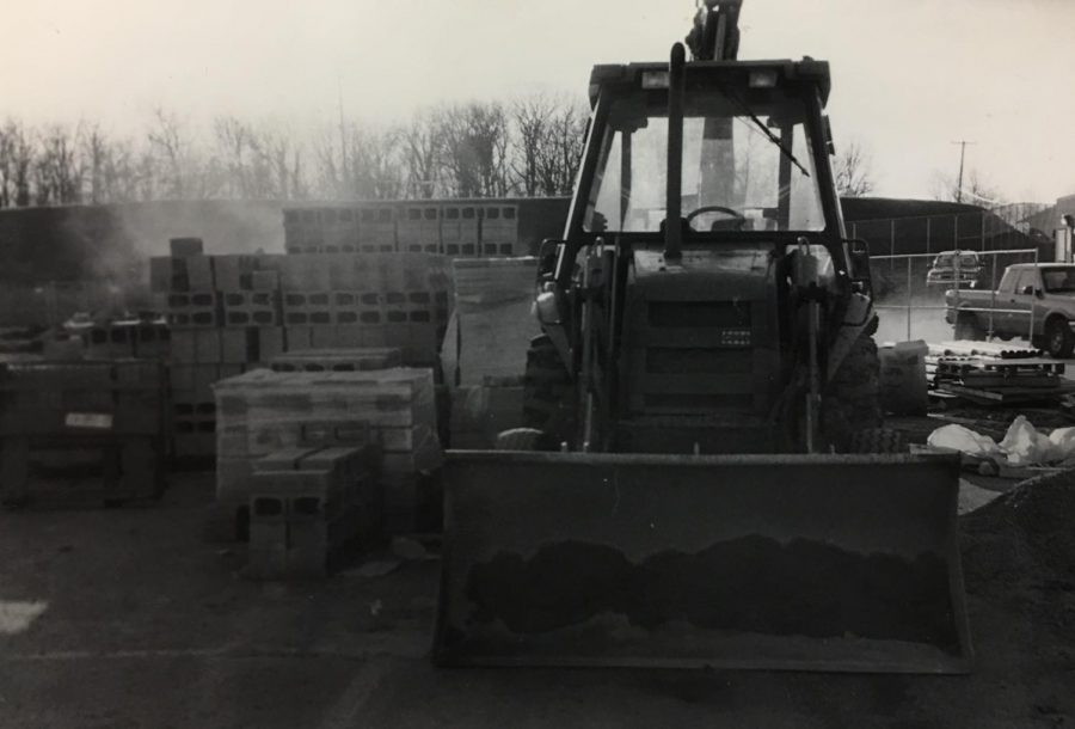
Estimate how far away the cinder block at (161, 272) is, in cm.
1005.5
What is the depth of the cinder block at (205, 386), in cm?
993.0
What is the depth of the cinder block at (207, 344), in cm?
994.5
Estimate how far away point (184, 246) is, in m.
10.641
